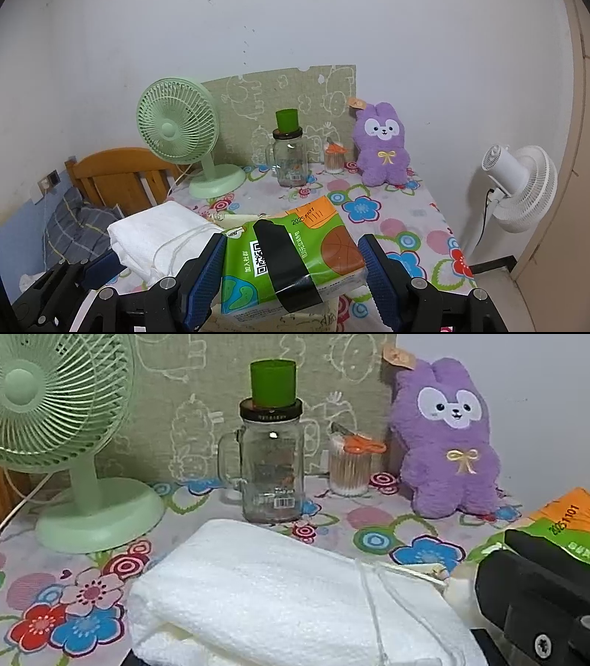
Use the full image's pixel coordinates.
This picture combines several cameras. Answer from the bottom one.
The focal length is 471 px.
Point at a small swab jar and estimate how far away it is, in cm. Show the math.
Pixel: (351, 471)
Opposite edges: (329, 456), (374, 473)
Size in pixels = √((374 - 329)² + (473 - 456)²) = 48 px
Physical size ≈ 6.6 cm
Distance from the camera = focal length × physical size / size in pixels = 471 × 6.6 / 48 = 64.8 cm
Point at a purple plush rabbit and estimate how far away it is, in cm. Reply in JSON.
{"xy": [445, 439], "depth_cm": 56.8}
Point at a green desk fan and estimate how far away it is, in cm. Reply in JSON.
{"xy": [36, 387], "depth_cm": 36.5}
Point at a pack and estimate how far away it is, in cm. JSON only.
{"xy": [585, 538], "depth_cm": 13.6}
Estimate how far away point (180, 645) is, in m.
0.09
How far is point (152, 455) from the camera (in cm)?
65.2
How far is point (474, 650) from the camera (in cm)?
9.3
